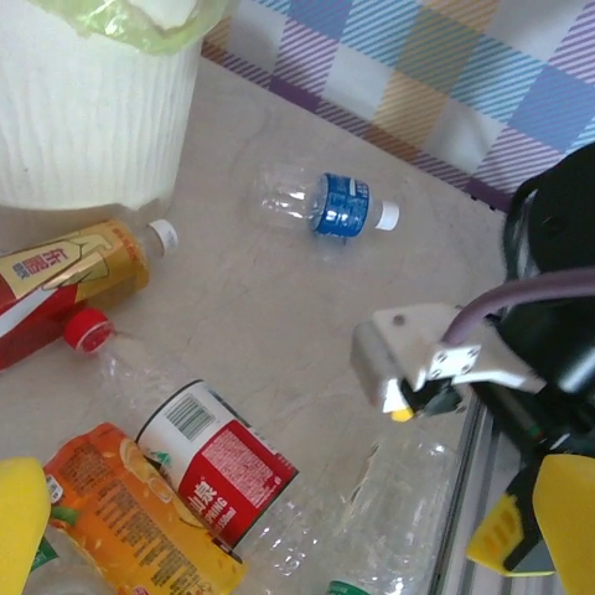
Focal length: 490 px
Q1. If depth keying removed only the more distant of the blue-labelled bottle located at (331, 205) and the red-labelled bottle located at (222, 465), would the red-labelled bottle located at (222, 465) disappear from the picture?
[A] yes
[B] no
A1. B

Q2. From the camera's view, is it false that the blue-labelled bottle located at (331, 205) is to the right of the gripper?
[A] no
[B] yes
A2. A

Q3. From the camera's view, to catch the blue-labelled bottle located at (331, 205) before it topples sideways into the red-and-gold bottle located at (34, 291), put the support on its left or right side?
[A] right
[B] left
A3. B

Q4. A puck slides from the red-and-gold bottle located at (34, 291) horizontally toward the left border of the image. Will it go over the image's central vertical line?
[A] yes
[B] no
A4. B

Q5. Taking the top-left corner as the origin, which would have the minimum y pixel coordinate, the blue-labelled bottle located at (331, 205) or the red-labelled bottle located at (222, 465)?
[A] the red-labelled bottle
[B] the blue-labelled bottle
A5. B

